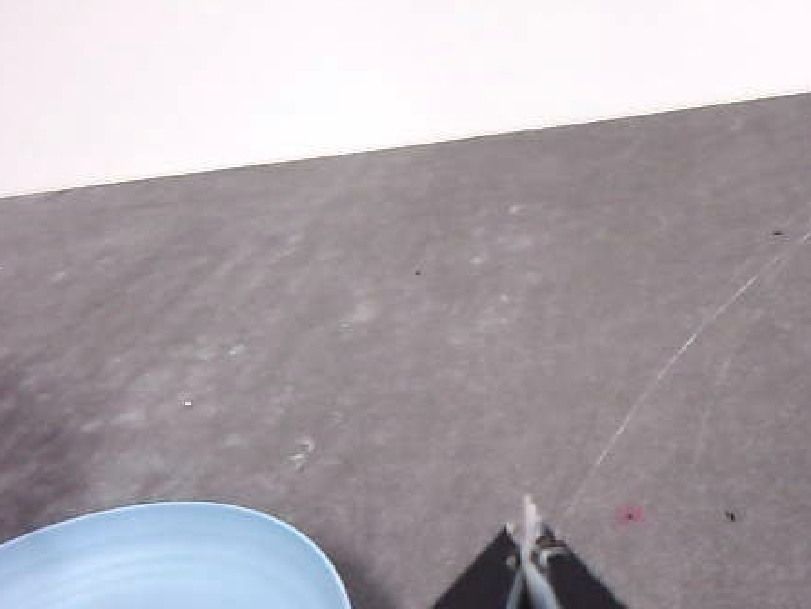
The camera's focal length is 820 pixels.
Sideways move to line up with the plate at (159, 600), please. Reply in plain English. Best guess: 13.6 centimeters to the left.
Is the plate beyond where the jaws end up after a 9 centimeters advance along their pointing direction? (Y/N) Y
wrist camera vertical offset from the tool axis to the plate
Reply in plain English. You need 11.1 centimeters down.
